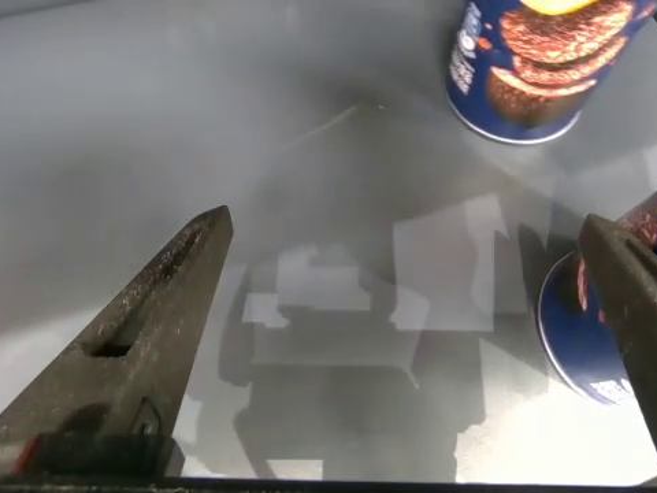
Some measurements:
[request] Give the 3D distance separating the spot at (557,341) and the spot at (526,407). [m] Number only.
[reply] 0.03
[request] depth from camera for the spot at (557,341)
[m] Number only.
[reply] 0.15
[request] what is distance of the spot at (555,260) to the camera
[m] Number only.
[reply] 0.18
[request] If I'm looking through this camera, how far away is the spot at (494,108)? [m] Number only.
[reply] 0.19
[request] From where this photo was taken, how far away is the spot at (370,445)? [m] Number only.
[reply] 0.15
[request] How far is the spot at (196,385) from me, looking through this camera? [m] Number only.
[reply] 0.16
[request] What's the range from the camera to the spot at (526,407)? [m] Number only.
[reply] 0.15
